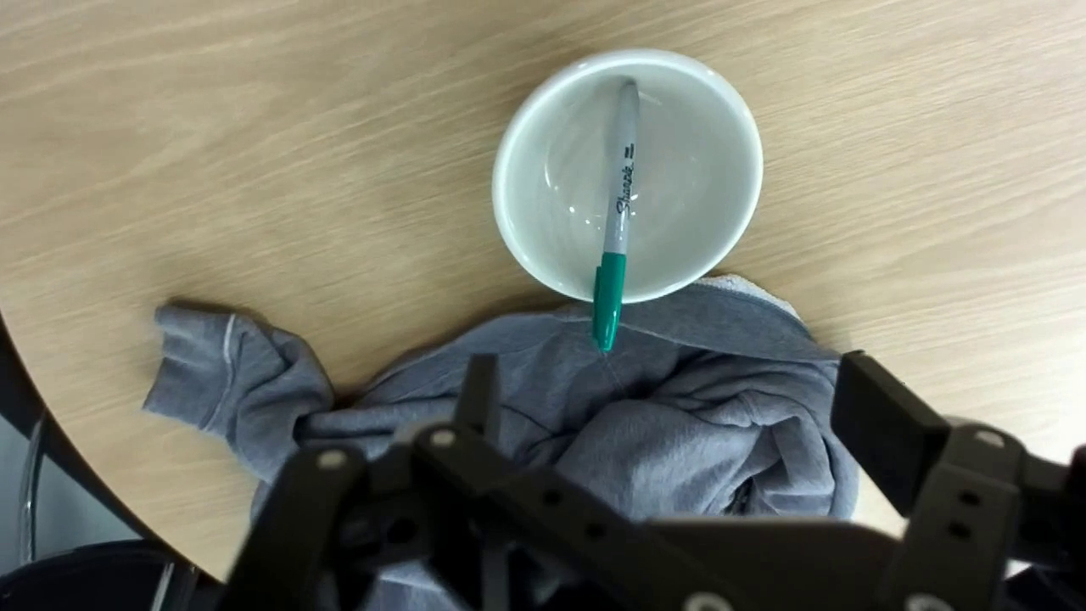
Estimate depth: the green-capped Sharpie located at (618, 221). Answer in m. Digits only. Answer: 0.326
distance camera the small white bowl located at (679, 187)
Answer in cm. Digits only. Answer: 35.5
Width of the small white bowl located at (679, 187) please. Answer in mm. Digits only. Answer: 129
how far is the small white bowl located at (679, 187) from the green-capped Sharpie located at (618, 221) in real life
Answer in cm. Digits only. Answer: 5.3
